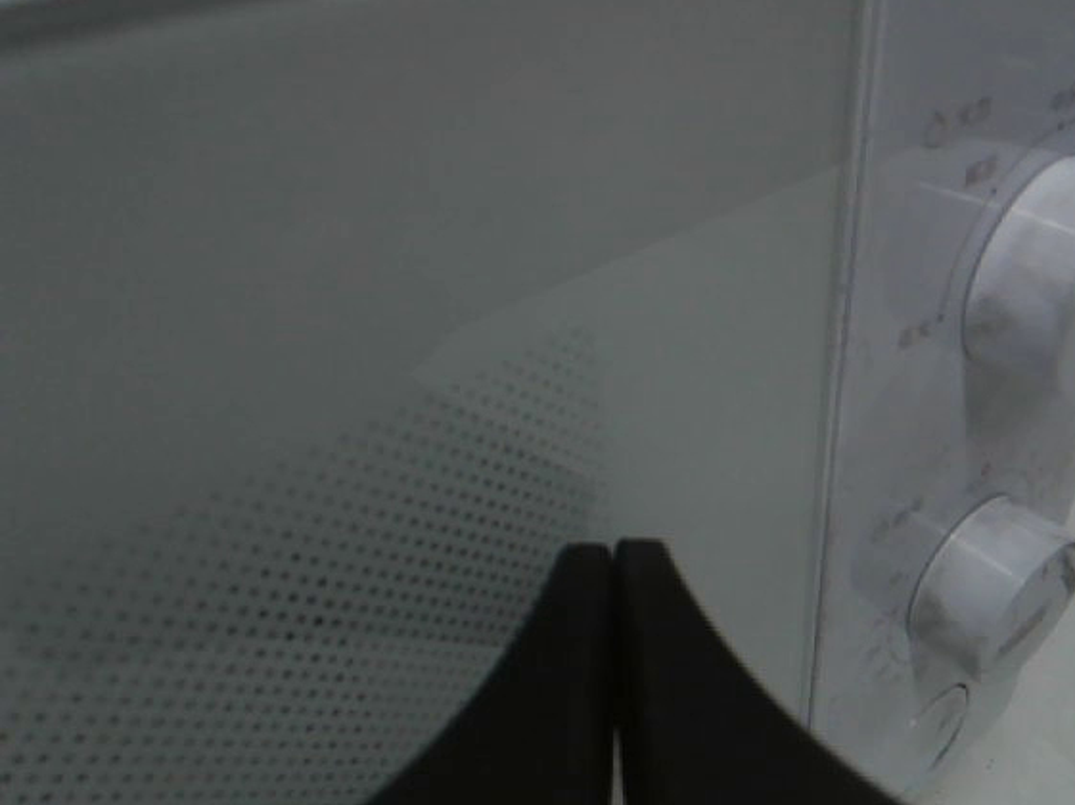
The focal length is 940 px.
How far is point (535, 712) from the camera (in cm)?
8.0
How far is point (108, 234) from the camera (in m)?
0.073
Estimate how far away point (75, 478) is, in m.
0.077
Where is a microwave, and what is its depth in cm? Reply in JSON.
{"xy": [414, 284], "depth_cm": 9.1}
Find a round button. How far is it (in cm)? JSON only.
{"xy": [999, 585], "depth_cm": 15.5}
